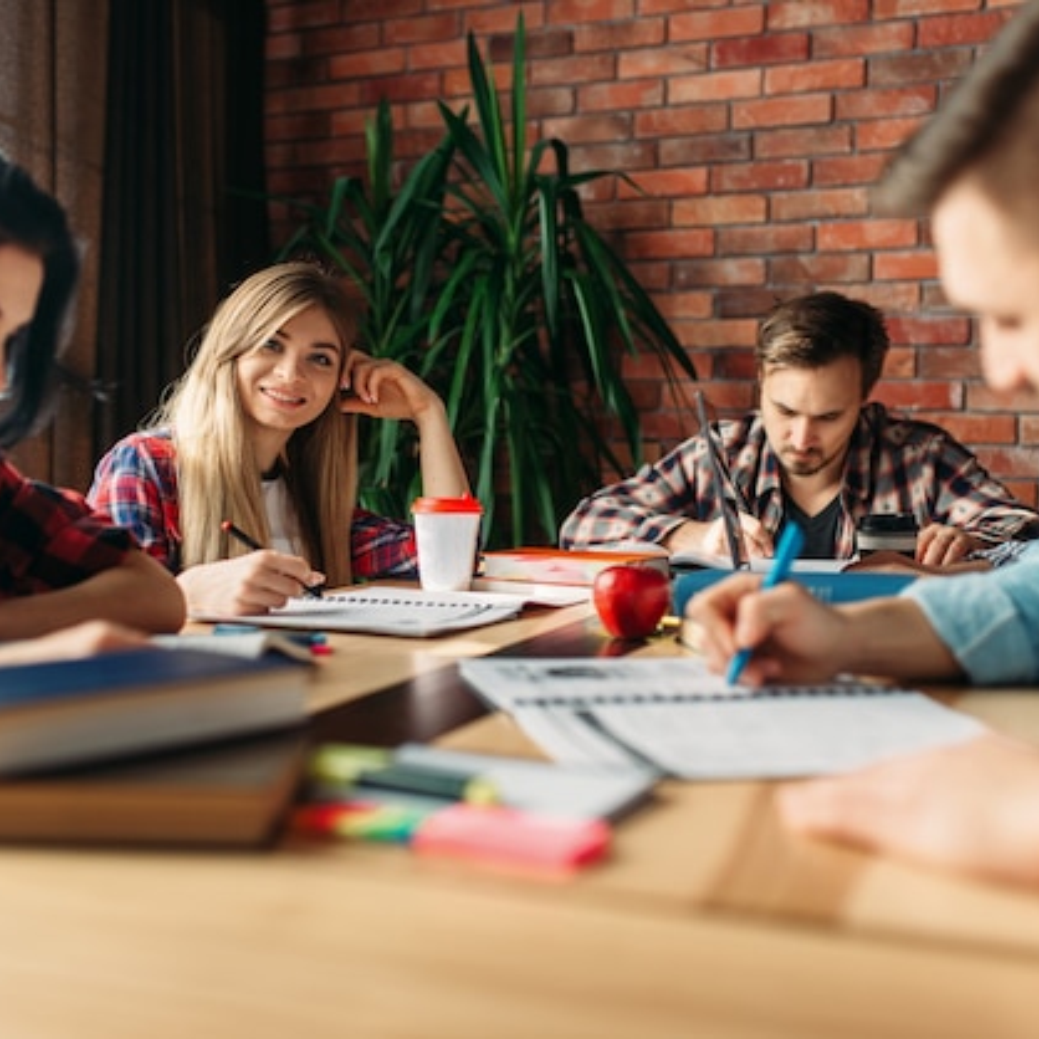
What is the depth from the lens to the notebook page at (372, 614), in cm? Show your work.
Opposite edges: (221, 622), (525, 599)
Actual size across the view ~ 33.4 cm
Size in the image = sqrt((525 - 221)**2 + (622 - 599)**2) = 305 px
Focal length ~ 1340 px
Depth = focal length * actual size / size in the image = 1340 * 33.4 / 305 = 146.7 cm
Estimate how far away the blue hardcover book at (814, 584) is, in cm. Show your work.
Opposite edges: (672, 595), (915, 577)
Actual size across the view ~ 24.1 cm
Size in the image = sqrt((915 - 672)**2 + (595 - 577)**2) = 244 px
Depth = focal length * actual size / size in the image = 1340 * 24.1 / 244 = 132.4 cm
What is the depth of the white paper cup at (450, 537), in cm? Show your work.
Opposite edges: (446, 496), (446, 591)
Actual size across the view ~ 12.1 cm
Size in the image = 591 - 496 = 95 px
Depth = focal length * actual size / size in the image = 1340 * 12.1 / 95 = 170.7 cm
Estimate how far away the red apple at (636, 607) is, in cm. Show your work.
Opposite edges: (592, 598), (670, 598)
Actual size across the view ~ 7.7 cm
Size in the image = 670 - 592 = 78 px
Depth = focal length * actual size / size in the image = 1340 * 7.7 / 78 = 132.3 cm
